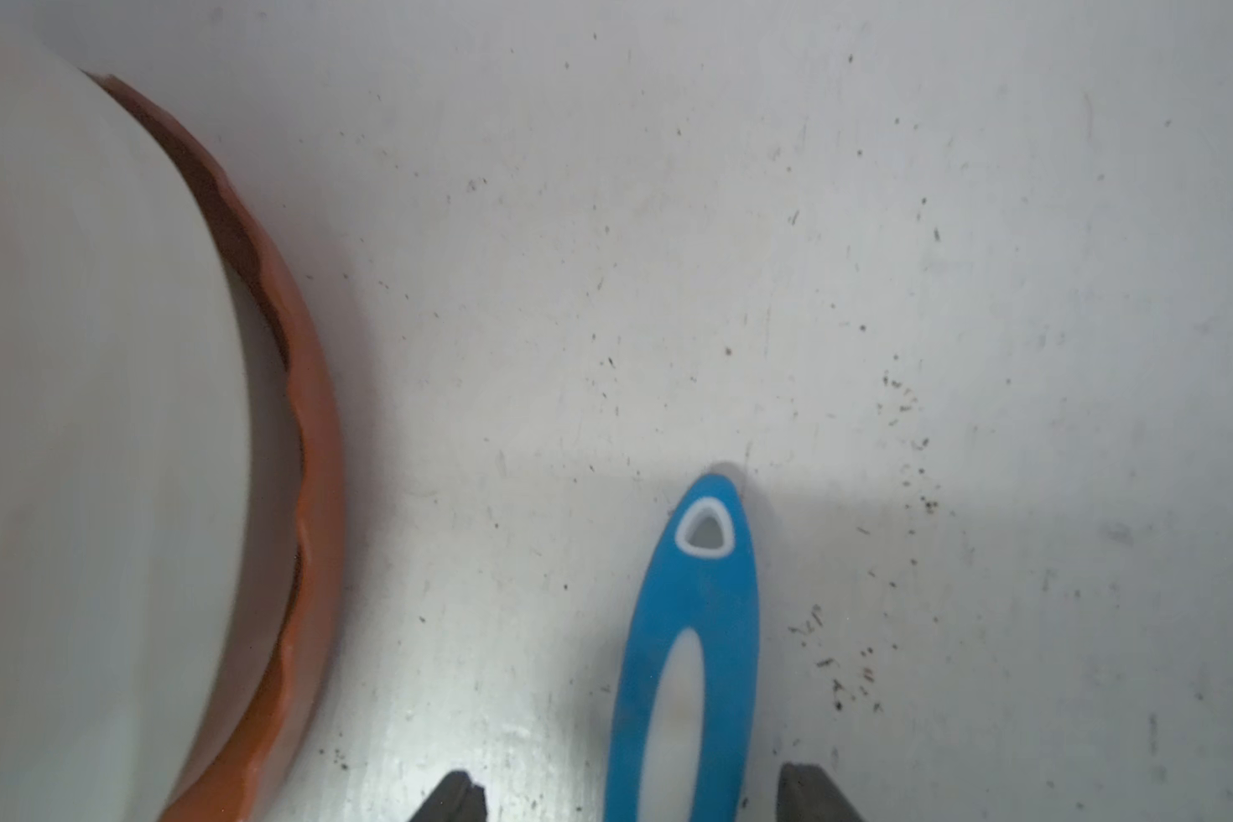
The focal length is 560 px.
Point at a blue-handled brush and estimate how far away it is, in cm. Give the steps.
Pixel: (687, 685)
Edges: (615, 703), (750, 723)
Size in the image = √((750 − 615)² + (723 − 703)²) = 136 px
Actual size ≈ 2.7 cm
Depth = focal length × actual size / size in the image = 560 × 2.7 / 136 = 11.1 cm
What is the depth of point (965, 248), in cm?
12.0
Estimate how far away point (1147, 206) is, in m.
0.12
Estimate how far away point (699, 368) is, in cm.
12.6
